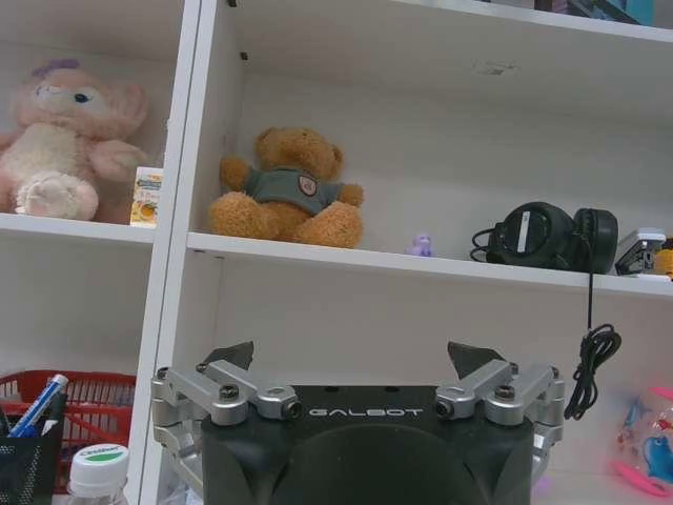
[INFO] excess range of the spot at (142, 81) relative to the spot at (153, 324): 24.6 cm
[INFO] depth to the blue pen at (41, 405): 48.3 cm
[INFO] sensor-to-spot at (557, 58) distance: 61.2 cm
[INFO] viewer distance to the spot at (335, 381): 71.9 cm
